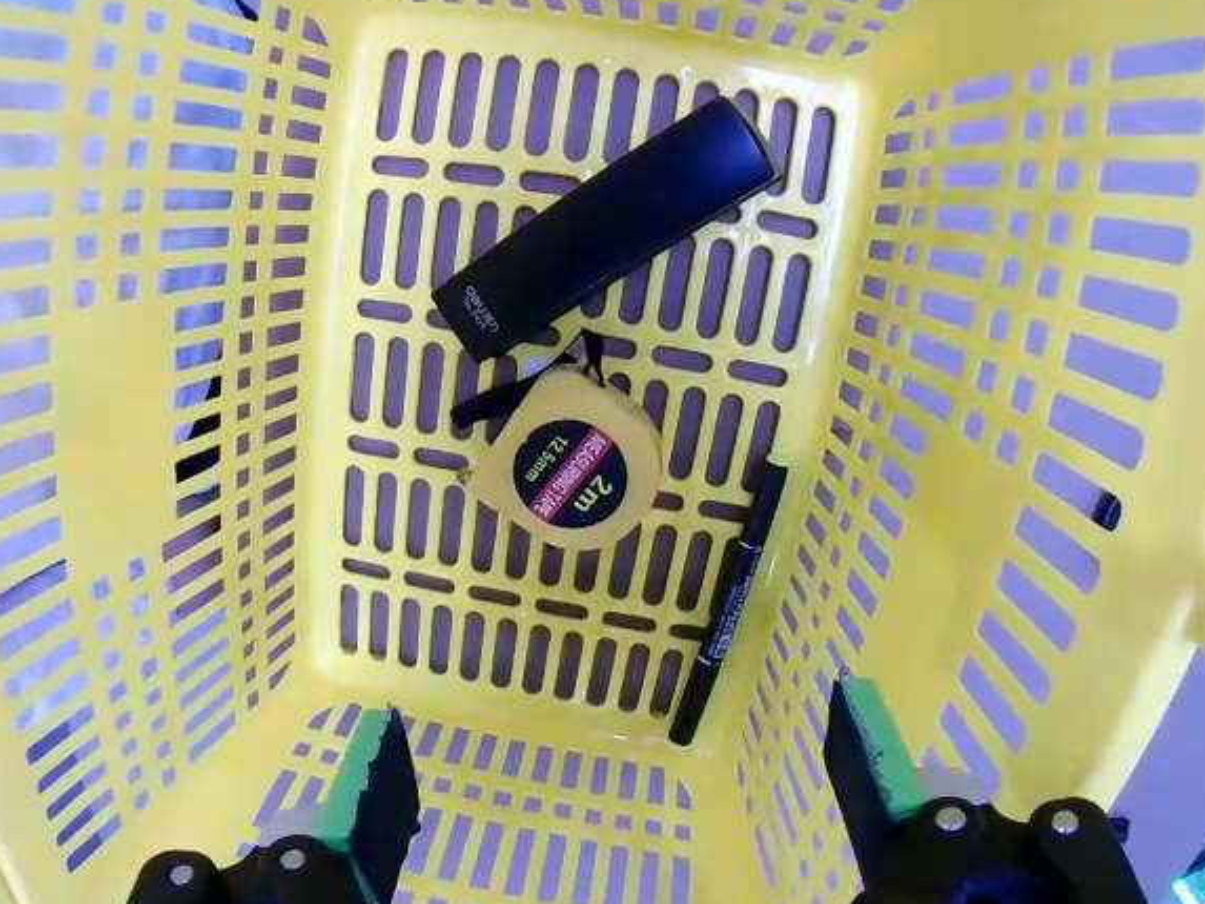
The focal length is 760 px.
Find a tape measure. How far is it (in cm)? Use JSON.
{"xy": [570, 471], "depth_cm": 25.8}
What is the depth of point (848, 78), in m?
0.222
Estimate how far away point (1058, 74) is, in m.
0.124
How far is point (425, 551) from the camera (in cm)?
30.3
